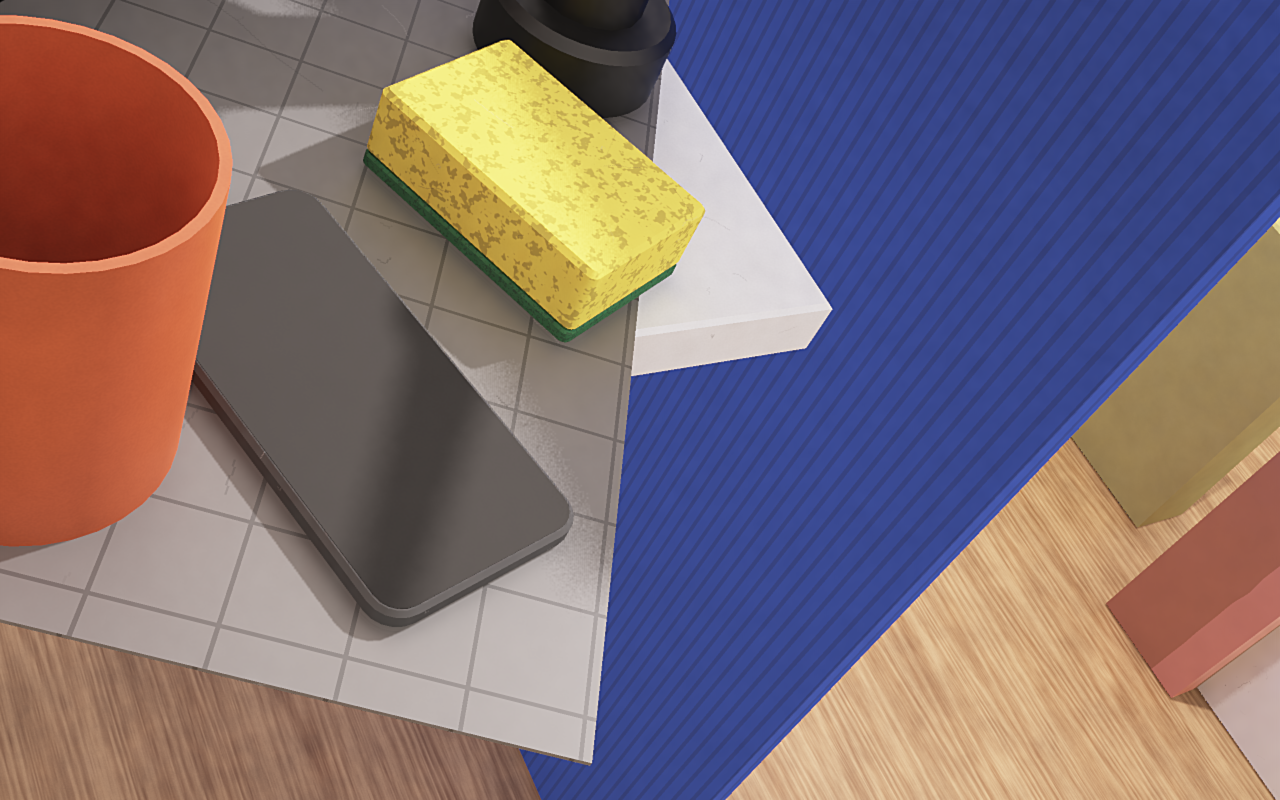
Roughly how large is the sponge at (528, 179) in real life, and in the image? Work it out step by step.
Physical size ≈ 11.1 cm
Opposite edges: (414, 76), (648, 288)
Apparent size = sqrt((648 - 414)^2 + (288 - 76)^2) = 316 px
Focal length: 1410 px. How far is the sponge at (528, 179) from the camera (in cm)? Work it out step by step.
Distance = focal length * physical size / apparent size = 1410 * 11.1 / 316 = 49.5 cm
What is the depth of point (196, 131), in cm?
34.9
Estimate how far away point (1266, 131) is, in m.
0.644
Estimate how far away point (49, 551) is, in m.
0.373
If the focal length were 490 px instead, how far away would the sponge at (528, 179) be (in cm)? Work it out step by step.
Distance = focal length * physical size / apparent size = 490 * 11.1 / 316 = 17.2 cm
